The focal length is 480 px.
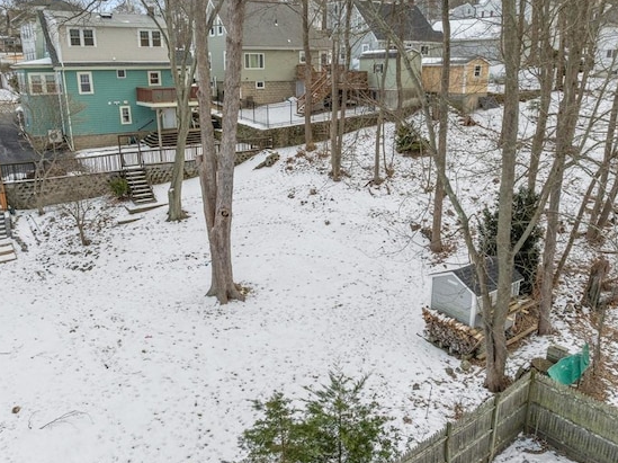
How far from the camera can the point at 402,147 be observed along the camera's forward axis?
22281 mm

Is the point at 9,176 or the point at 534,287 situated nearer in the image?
the point at 534,287

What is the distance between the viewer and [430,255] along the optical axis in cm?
1537

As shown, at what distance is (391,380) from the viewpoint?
30.9ft

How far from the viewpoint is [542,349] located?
34.4ft

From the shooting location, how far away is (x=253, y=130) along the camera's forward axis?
2577 cm

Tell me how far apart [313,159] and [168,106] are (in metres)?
9.92

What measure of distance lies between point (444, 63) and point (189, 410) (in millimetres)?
11044

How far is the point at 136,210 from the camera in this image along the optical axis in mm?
19350

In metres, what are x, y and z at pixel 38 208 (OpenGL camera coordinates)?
(-11.15, 0.93, -19.63)

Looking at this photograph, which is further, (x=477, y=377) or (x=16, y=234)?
(x=16, y=234)

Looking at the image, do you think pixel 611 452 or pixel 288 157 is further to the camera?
pixel 288 157

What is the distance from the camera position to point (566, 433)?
26.0 ft

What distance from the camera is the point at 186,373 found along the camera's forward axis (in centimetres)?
971

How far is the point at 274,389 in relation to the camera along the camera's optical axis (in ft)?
29.9

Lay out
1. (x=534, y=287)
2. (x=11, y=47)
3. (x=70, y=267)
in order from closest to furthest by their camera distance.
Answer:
(x=534, y=287) → (x=70, y=267) → (x=11, y=47)

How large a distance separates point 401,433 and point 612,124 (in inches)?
272

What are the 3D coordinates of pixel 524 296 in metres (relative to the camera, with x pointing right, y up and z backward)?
(5.29, -1.60, -12.08)

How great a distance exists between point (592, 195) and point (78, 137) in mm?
25717

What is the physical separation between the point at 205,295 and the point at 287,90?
82.6 feet

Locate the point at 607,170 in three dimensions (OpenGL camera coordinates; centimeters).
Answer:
(581, 119, -955)

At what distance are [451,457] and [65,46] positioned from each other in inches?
1089

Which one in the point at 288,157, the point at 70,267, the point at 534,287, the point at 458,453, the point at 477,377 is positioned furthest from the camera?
the point at 288,157
